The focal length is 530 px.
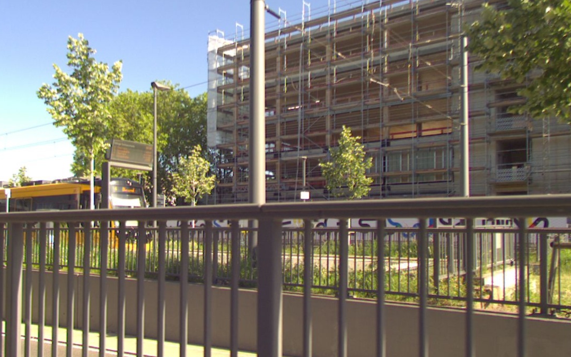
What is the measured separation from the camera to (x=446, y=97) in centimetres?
4530

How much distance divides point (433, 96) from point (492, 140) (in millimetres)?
5432

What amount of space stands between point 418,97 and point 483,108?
4.71m

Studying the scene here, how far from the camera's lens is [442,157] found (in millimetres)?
44819

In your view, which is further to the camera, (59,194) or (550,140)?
(550,140)

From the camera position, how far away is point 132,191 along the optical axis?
21.9 m

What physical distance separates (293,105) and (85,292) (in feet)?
171

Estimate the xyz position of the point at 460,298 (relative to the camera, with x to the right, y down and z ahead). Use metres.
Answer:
(2.17, 1.49, 7.11)

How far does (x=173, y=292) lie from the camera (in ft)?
30.7

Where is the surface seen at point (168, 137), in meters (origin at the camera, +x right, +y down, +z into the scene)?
(-14.40, -4.98, 64.20)

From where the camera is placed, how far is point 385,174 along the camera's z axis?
1788 inches

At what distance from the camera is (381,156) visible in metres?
47.4

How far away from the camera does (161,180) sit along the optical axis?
2410 inches

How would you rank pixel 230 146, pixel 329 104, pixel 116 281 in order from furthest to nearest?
pixel 230 146
pixel 329 104
pixel 116 281

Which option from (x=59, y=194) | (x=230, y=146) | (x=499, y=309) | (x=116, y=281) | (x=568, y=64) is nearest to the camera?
(x=568, y=64)

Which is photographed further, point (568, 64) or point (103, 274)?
point (103, 274)

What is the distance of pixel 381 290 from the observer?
25.0ft

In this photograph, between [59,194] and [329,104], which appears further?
[329,104]

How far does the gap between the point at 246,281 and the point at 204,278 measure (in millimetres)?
1275

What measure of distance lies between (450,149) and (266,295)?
127ft

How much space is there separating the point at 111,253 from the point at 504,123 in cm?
3439

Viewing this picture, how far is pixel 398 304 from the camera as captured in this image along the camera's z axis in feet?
24.1

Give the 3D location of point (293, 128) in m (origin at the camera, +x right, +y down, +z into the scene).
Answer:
(0.62, -4.92, 55.21)
